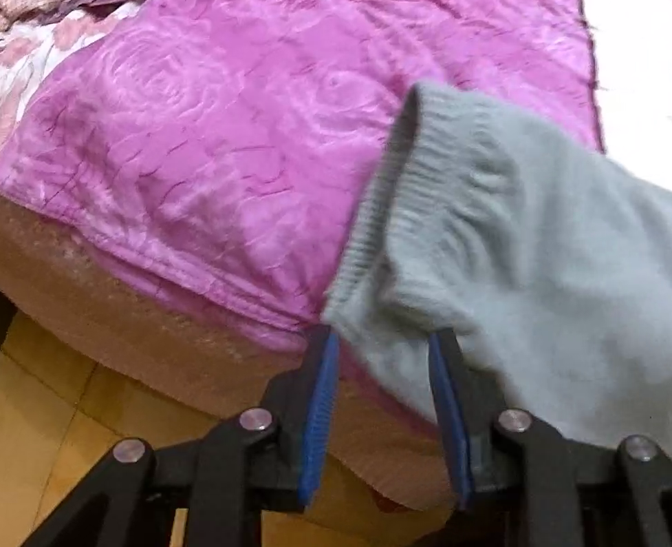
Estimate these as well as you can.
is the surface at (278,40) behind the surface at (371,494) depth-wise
nope
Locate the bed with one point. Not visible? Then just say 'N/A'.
(74,270)
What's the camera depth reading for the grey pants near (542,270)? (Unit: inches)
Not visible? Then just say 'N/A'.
6.5 inches
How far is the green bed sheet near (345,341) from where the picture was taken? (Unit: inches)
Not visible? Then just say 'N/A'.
N/A
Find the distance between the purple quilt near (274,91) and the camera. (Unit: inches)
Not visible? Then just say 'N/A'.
9.3 inches
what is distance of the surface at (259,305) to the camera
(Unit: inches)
7.4 inches
